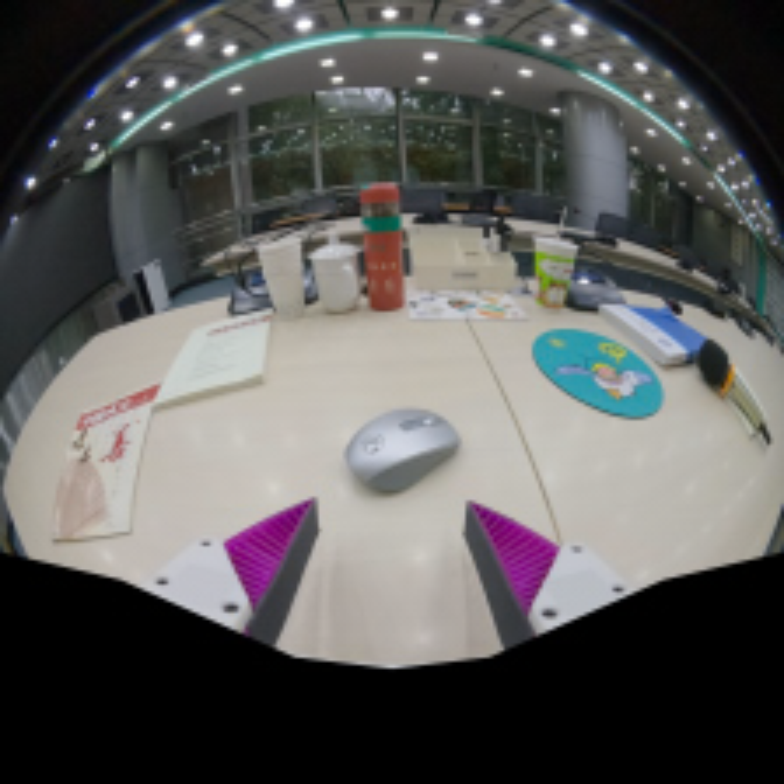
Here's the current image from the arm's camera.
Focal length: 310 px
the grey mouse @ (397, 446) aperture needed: 5.8 cm
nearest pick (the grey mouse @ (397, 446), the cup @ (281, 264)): the grey mouse
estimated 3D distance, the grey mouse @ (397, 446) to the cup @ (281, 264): 39.2 cm
